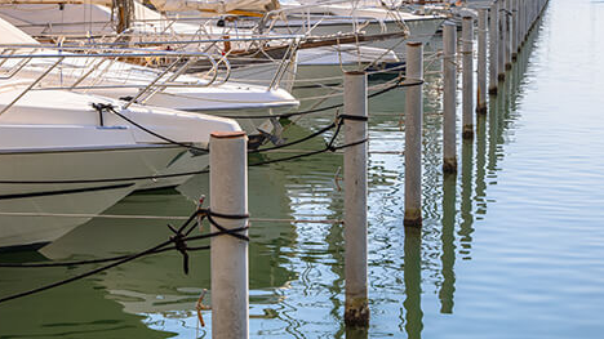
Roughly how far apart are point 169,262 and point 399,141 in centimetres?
763

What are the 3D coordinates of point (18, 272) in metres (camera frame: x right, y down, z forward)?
(-2.47, 0.90, 9.32)

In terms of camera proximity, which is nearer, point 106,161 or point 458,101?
point 106,161

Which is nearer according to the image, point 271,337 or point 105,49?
point 271,337

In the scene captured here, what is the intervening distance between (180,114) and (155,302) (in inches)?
71.2

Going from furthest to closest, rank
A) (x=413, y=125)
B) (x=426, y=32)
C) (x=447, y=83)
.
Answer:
(x=426, y=32) > (x=447, y=83) > (x=413, y=125)

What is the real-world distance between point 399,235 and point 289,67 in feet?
13.2

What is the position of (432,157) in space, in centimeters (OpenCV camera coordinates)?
(187, -17, 1544)

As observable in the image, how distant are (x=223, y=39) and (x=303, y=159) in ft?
14.2

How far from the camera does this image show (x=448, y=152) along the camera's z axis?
13.3 meters

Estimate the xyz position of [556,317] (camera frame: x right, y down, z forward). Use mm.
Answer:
(1935, 1126, 8277)

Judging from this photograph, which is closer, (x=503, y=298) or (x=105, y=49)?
(x=503, y=298)

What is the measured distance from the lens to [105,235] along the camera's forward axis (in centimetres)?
1064

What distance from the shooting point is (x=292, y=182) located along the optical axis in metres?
13.6

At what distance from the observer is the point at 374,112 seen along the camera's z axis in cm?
2039

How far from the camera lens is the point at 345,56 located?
18.0m

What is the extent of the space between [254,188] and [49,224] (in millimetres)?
4197

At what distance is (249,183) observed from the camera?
527 inches

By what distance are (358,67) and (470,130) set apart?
2.81m

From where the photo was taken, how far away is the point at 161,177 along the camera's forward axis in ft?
31.9

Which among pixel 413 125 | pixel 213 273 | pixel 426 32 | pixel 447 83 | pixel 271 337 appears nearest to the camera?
pixel 213 273

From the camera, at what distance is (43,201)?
29.7ft

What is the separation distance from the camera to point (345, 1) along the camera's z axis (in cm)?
2316
